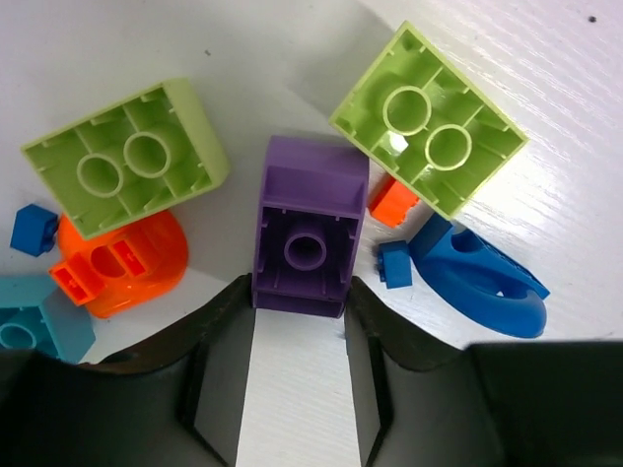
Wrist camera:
How far off is the surface at x=301, y=102 from the surface at x=72, y=361 (mm)? Digits only.
124
If I'm looking through this camera, how far away is the surface at x=325, y=223 (mm)? Digits only.
126
What's the camera's distance to the surface at x=298, y=353 (mm)? Digits only.
166
How far is the surface at x=272, y=40 from where the picture was taken (mm)? Digits only.
116
How long would a straight line from the surface at x=272, y=40 to the surface at x=427, y=347 be (mm)? Digits only.
97
